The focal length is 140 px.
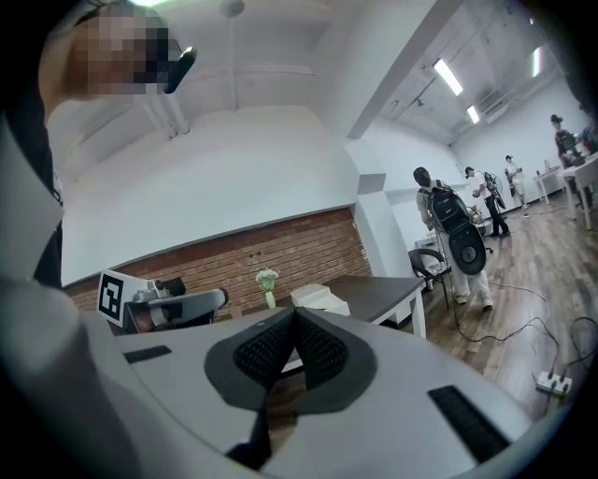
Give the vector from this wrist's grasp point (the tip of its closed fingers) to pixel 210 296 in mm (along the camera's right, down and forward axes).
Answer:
(-104, 22, 51)

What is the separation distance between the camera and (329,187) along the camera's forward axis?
4.512ft

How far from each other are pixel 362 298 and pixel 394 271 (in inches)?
35.29

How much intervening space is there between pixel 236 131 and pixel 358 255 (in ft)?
6.362

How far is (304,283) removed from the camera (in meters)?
1.259

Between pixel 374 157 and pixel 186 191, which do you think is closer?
pixel 186 191

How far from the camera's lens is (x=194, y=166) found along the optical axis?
112.8 cm

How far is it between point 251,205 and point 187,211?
58.0 cm

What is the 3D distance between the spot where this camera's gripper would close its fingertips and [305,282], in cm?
121.4

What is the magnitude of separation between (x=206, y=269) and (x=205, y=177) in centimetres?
85.3

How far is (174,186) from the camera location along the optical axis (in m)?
1.049

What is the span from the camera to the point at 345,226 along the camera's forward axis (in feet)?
4.837

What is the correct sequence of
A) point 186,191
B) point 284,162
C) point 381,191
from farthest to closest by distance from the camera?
point 381,191 > point 284,162 > point 186,191

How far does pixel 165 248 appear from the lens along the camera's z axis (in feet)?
3.089

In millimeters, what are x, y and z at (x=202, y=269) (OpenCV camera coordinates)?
(-838, 285, 1101)

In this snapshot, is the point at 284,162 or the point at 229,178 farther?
the point at 284,162

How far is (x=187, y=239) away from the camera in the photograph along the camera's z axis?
1.000 metres

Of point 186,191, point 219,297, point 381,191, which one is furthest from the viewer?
point 381,191

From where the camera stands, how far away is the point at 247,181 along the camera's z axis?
1210mm

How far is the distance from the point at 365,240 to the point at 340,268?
16.24 inches

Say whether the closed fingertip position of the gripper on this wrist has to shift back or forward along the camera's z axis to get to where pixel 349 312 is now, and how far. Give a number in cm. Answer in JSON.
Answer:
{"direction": "forward", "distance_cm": 45.7}

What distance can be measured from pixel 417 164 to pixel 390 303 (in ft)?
9.240

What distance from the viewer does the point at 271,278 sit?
3.403ft

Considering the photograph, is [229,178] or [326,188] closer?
[229,178]

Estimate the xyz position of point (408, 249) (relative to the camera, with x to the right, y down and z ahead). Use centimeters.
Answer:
(154.5, 16.1, 165.5)

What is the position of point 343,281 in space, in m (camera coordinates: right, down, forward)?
(0.397, 0.372, 1.148)

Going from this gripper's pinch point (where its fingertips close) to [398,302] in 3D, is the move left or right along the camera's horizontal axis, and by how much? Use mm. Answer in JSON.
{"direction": "right", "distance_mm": 443}
